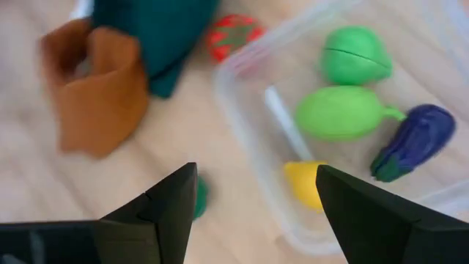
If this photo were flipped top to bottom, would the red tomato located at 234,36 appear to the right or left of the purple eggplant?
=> left
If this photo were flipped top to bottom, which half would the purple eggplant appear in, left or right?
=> right
